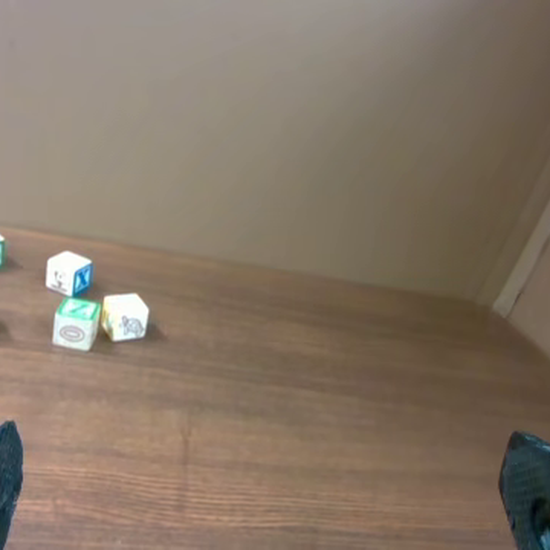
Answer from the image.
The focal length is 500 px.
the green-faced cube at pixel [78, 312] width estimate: 0.033 m.
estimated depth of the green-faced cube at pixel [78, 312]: 0.404 m.
